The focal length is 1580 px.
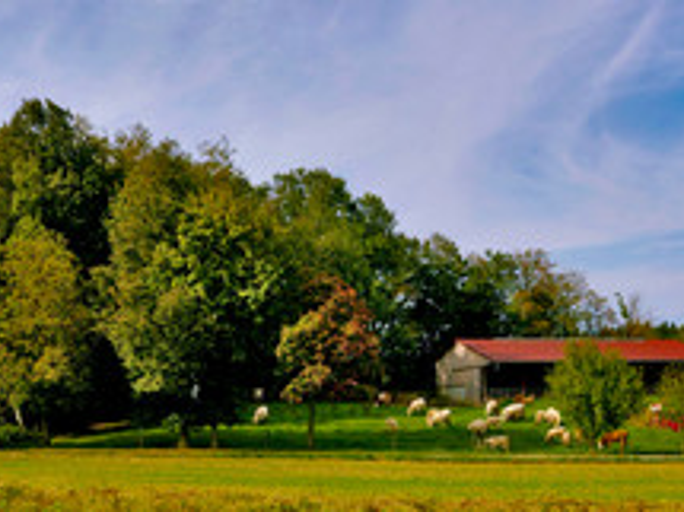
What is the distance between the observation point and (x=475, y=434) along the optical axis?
188 ft

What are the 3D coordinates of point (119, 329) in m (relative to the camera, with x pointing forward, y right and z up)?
(53.43, -7.68, -2.49)

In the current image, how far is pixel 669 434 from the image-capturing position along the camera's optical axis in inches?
2442

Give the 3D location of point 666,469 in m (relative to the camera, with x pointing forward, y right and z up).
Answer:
(42.84, 8.51, -5.67)

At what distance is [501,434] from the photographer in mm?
60564

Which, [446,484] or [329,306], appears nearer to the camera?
[446,484]

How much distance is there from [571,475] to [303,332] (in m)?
18.4

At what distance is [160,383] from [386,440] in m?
9.84

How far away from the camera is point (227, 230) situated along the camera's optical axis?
5594cm

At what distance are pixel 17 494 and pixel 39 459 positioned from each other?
1490 centimetres

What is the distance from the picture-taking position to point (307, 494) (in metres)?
30.8

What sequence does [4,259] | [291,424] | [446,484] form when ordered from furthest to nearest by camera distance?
[291,424], [4,259], [446,484]

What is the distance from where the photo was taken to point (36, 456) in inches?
1791

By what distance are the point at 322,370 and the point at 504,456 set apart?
8.61m

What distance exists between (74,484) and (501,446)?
78.9 feet

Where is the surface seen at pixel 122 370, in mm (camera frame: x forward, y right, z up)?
(57938, -8207, -4230)

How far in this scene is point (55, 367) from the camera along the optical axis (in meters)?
51.7

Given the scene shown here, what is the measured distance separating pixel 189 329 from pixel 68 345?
4.15m

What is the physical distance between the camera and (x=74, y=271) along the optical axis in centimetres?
5443

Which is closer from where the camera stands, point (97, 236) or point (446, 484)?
point (446, 484)

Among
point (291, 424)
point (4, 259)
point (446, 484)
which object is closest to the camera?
point (446, 484)

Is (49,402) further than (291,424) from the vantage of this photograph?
No

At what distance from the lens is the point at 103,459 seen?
1733 inches
